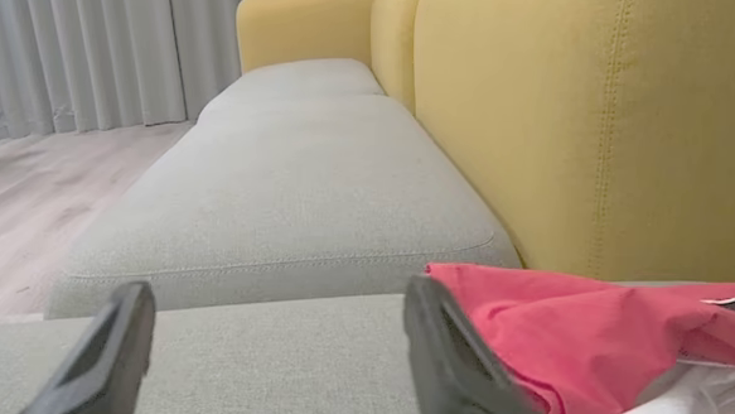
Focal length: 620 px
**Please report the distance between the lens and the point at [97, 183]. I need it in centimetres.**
Roughly 243.6 cm.

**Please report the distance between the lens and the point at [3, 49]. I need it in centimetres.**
Roughly 363.7 cm.

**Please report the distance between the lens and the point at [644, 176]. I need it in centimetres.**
Roughly 61.0 cm.

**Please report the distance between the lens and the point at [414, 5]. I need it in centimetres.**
Roughly 171.0 cm.

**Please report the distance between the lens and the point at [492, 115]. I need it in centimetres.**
Roughly 90.3 cm.

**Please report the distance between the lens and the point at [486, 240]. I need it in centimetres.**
Roughly 73.2 cm.

